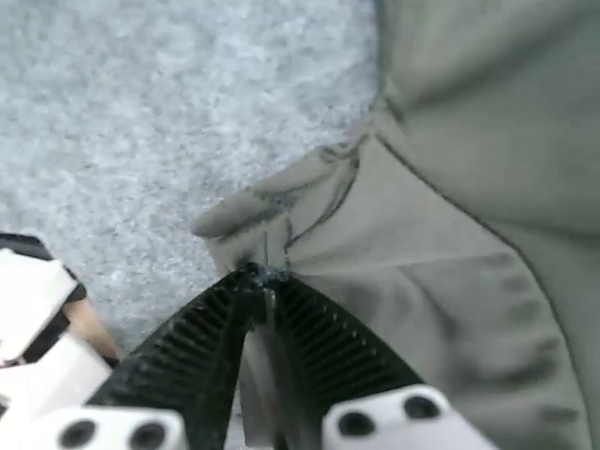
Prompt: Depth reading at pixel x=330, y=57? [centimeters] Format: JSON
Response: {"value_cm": 9.4}

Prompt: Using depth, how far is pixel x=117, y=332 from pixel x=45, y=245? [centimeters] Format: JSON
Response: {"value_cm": 3.6}

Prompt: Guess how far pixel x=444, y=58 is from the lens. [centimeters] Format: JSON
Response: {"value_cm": 9.0}

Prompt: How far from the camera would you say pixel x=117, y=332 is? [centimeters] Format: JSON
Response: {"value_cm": 13.9}

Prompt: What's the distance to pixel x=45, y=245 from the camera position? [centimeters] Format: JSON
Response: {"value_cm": 12.4}

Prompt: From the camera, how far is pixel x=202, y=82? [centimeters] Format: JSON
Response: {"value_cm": 10.0}

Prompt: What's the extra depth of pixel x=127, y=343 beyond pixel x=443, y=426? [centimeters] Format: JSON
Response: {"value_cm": 6.7}

